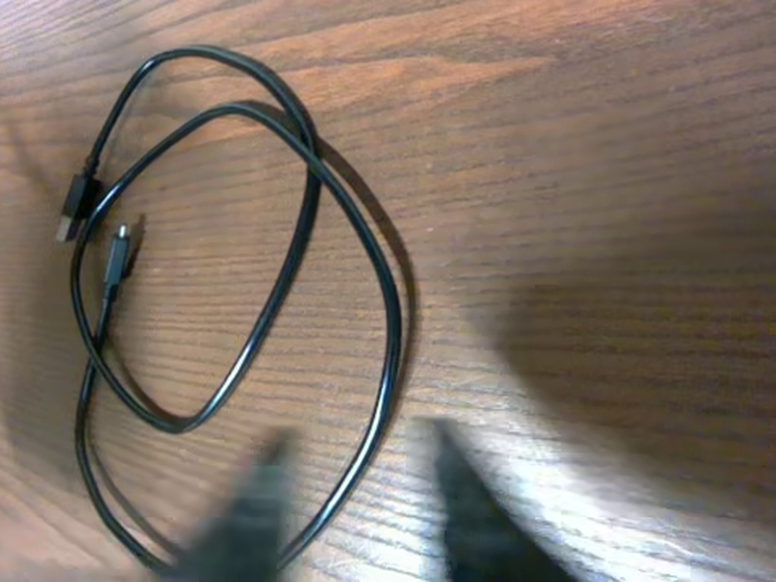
Distance from the claw tips to the small plug located at 86,186 is estimated at 0.215 meters.
